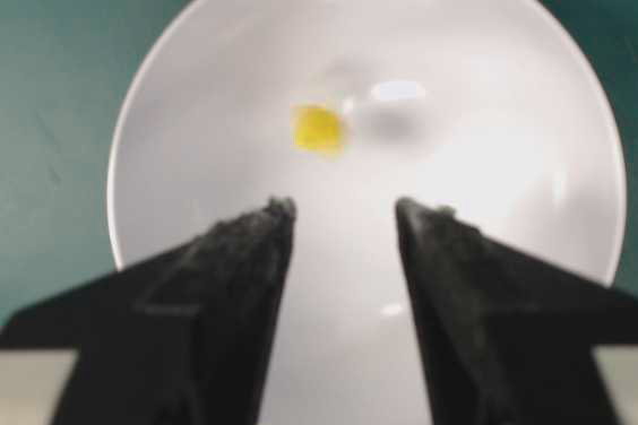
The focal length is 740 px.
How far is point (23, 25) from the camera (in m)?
0.299
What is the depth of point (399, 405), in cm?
27.8
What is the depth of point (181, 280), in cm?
10.0
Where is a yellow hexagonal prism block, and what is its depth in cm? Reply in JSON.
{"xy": [317, 129], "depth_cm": 26.6}
